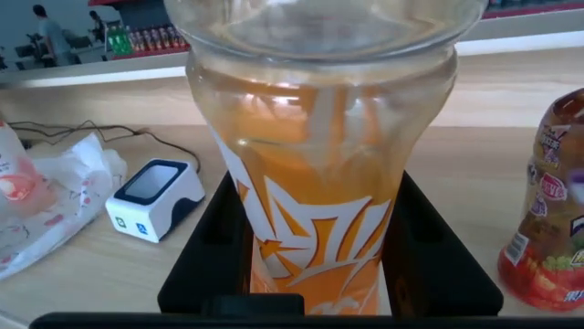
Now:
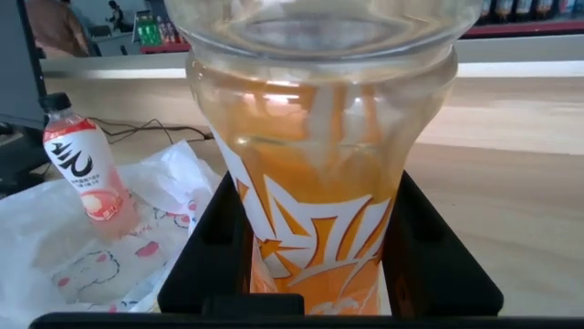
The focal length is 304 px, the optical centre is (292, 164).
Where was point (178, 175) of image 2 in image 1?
[87, 162]
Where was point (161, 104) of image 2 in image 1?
[96, 107]
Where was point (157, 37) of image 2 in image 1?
[128, 45]
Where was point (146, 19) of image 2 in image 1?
[115, 29]
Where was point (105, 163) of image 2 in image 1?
[15, 153]
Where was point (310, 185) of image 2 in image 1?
moved
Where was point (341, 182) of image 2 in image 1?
moved
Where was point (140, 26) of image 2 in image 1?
[110, 37]
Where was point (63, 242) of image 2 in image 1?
out of view
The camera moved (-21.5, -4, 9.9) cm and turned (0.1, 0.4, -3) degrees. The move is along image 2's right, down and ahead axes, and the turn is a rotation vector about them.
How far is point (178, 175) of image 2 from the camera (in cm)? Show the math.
Match in image 1: (87, 162)
Lens distortion: small
Corrected for the turn = (87, 162) rotated by (-0.1, -0.4, 3) degrees = (84, 152)
Shift in x = 84 − 178 = -94 px
Pixels from centre = 84 − 292 = -208 px
Depth = (focal length × move right − pixels from centre × move ahead) ÷ shift = (304 × (-21.5) − (-208) × 9.9) ÷ (-94) = (-6536 − (-2059.2)) ÷ (-94) = -4476.8 ÷ (-94) = 47.6 cm
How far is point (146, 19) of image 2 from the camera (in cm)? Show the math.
Match in image 1: (115, 29)
Lens distortion: small
Corrected for the turn = (115, 29) rotated by (-0.1, -0.4, 3) degrees = (120, 20)
Shift in x = 120 − 146 = -26 px
Pixels from centre = 120 − 292 = -172 px
Depth = (focal length × move right − pixels from centre × move ahead) ÷ shift = (304 × (-21.5) − (-172) × 9.9) ÷ (-26) = (-6536 − (-1702.8)) ÷ (-26) = -4833.2 ÷ (-26) = 185.9 cm
